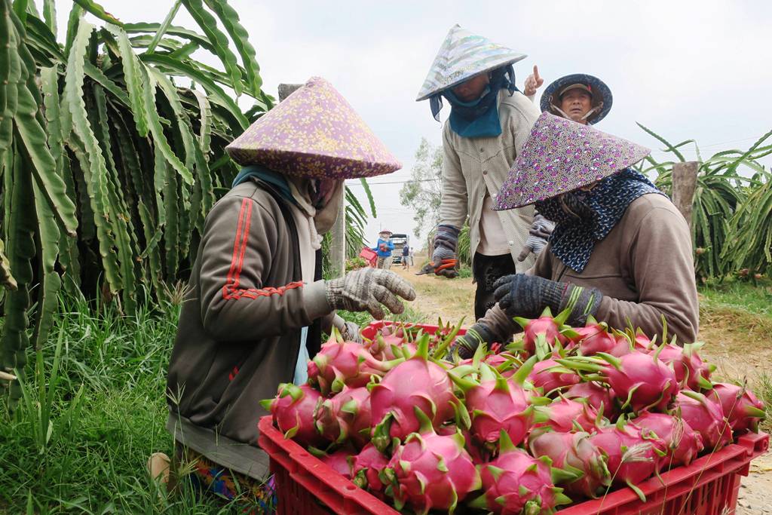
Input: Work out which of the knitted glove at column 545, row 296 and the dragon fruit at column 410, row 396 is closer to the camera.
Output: the dragon fruit
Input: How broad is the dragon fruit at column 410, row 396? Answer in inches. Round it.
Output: ~4 inches
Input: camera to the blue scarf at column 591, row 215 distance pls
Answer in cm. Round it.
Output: ~182 centimeters
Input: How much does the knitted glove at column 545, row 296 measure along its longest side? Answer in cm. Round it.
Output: ~22 centimeters
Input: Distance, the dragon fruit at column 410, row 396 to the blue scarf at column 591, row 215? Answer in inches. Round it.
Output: ~35 inches
